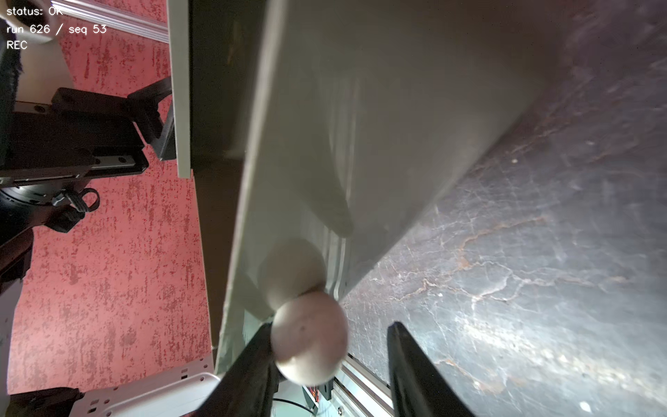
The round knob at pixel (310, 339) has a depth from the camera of 7.9 centimeters.
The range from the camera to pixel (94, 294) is 55.8 centimeters.
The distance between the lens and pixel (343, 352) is 8.1 centimeters.
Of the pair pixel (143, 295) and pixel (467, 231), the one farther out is pixel (143, 295).
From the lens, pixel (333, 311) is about 8.6 centimeters away.
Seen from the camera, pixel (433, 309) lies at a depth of 23.1 centimeters.
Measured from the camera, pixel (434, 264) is 23.0 centimeters away.
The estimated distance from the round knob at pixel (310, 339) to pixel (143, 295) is 72.9 centimeters.
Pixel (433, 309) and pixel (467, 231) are 8.2 centimeters apart.
